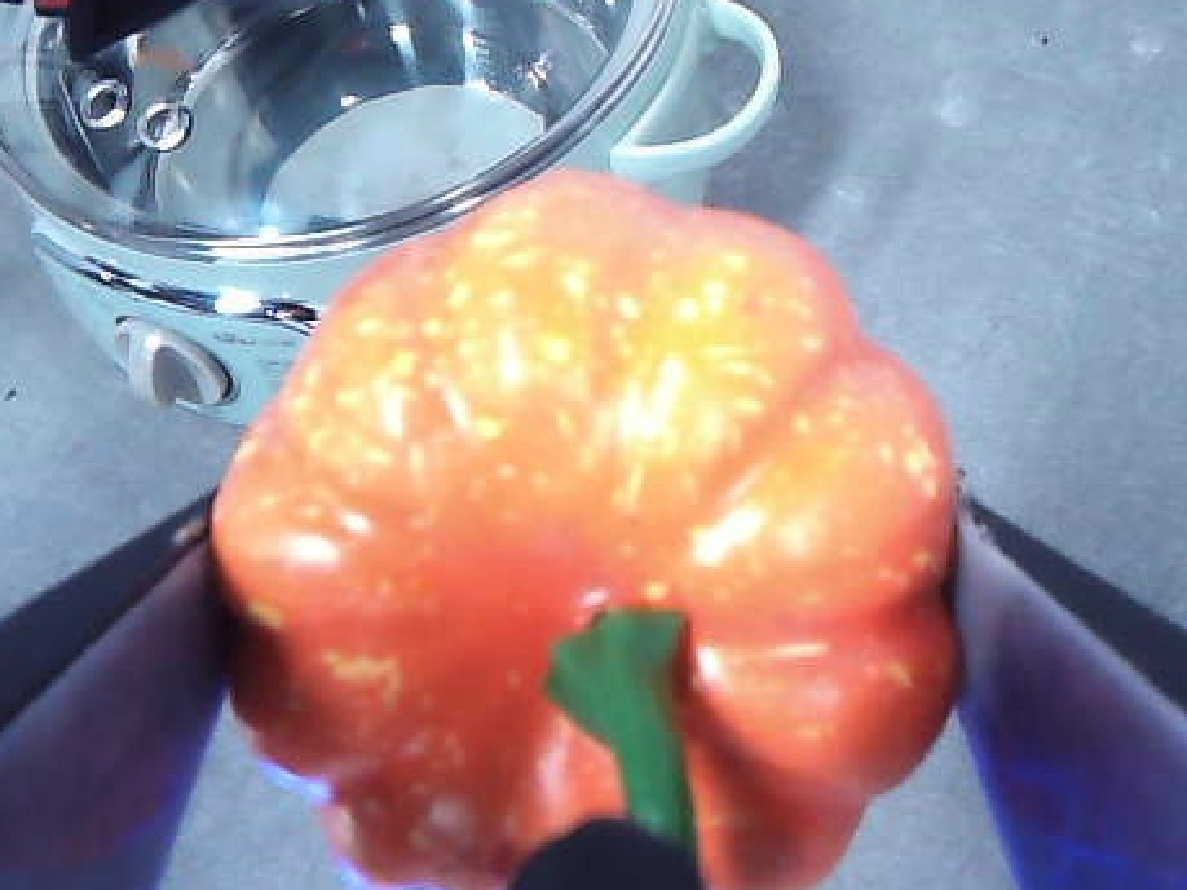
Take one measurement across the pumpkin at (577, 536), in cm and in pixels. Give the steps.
Physical span ≈ 6.5 cm
Opposite edges: (213, 536), (950, 536)
Span in the image = 950 − 213 = 737 px
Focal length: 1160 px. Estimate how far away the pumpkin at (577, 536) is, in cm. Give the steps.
Depth = focal length × physical span / span in the image = 1160 × 6.5 / 737 = 10.2 cm
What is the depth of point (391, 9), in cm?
51.4
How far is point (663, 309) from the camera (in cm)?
10.7
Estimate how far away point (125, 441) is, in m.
0.460
